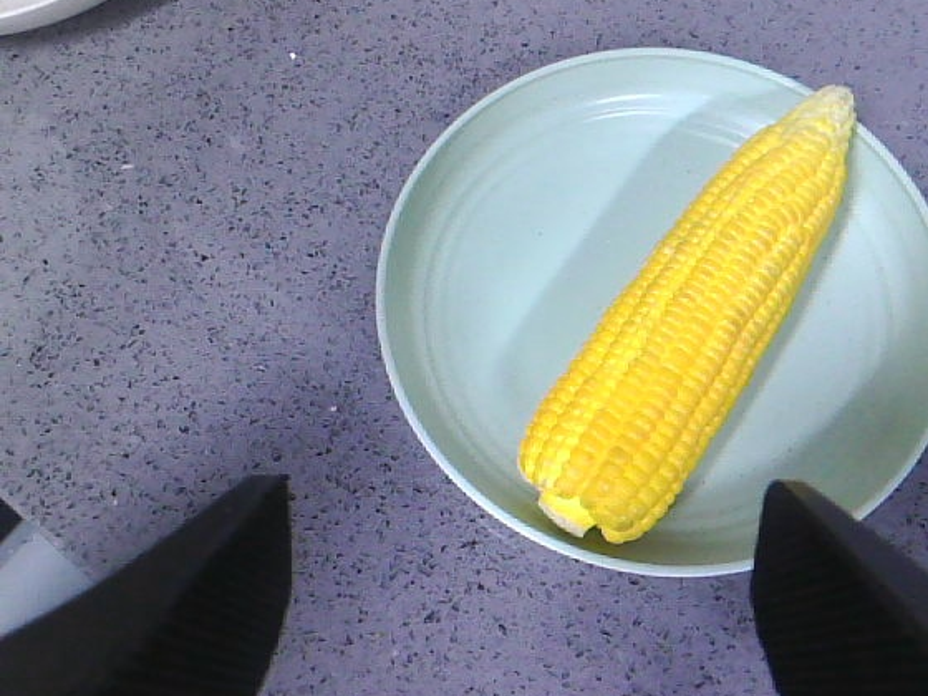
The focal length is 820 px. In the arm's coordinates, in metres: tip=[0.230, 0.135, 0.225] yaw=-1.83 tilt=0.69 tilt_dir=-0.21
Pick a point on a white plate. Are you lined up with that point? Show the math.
White plate: at (539, 203)
Spot straight below the gripper: (540, 569)
Error right in the picture ≈ -0.002 m
Error up in the picture ≈ 0.137 m
Picture right, in the arm's axes = (cos(yaw), sin(yaw)) = (cos(-1.83), sin(-1.83)) = (-0.256, -0.967)
Picture up, in the arm's axes = (-sin(yaw), cos(yaw)) = (0.967, -0.256)
Move = error right · picture right + error up · picture up = -0.002 · (-0.256, -0.967) + 0.137 · (0.967, -0.256) = (0.133, -0.033) m
Goal = tip + move = (0.230, 0.135) + (0.133, -0.033) = (0.363, 0.102) m
Length of the move = √(0.133² + (-0.033)²) = 0.137 m
Lined up (within 0.02 m)? 0.137 ≥ 0.02, so no
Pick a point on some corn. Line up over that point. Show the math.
Corn: at (617, 438)
Spot straight below the gripper: (540, 569)
Error right in the picture ≈ 0.023 m
Error up in the picture ≈ 0.036 m
Picture right, in the arm's axes = (cos(yaw), sin(yaw)) = (cos(-1.83), sin(-1.83)) = (-0.256, -0.967)
Picture up, in the arm's axes = (-sin(yaw), cos(yaw)) = (0.967, -0.256)
Move = error right · picture right + error up · picture up = 0.023 · (-0.256, -0.967) + 0.036 · (0.967, -0.256) = (0.029, -0.031) m
Goal = tip + move = (0.230, 0.135) + (0.029, -0.031) = (0.259, 0.104) m
Length of the move = √(0.029² + (-0.031)²) = 0.042 m
Lined up already (within 0.02 m)? 0.042 ≥ 0.02, so no
